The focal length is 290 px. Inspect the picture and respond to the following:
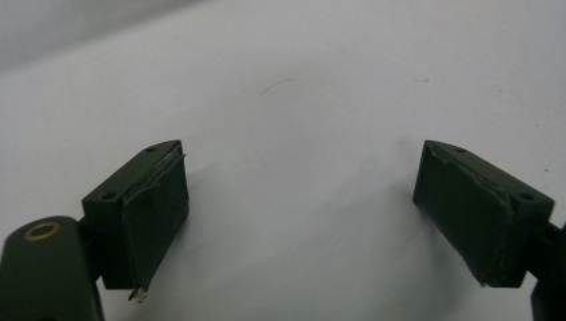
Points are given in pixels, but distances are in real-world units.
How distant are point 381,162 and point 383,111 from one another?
24mm

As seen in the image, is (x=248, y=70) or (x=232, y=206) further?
(x=248, y=70)

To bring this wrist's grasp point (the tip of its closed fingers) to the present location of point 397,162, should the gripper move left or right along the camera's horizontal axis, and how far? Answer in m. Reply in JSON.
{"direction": "right", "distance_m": 0.034}

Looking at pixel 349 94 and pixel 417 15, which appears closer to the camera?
pixel 349 94

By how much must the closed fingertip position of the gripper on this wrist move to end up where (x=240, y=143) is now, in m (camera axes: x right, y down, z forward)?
(-0.026, -0.009, 0.003)

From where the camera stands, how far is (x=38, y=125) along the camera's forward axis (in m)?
0.117

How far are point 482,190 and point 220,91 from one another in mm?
100

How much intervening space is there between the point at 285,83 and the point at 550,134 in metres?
0.111

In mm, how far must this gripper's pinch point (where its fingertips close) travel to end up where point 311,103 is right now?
28

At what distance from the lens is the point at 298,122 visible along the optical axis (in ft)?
0.388

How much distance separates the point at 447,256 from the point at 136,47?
15.5cm

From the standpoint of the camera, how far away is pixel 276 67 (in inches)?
5.14

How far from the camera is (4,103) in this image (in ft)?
0.399

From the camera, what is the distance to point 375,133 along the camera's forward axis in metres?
0.117

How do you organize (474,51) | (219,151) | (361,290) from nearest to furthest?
1. (361,290)
2. (219,151)
3. (474,51)

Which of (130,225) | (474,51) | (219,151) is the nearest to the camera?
(130,225)

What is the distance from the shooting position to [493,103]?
0.123 m

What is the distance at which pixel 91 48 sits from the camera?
135 mm

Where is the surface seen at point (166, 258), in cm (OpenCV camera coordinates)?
(-3.9, 3.2, 9.5)

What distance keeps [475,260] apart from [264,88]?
0.096m

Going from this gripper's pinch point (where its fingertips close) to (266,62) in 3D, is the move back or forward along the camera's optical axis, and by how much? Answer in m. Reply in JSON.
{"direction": "forward", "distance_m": 0.020}

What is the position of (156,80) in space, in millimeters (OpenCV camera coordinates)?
(-56, -35, 127)

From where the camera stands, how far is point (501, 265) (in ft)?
0.209

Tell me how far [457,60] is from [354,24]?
0.167 ft

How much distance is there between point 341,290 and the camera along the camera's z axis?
9.2cm

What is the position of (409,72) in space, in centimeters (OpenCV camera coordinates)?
(5.7, -3.9, 13.0)
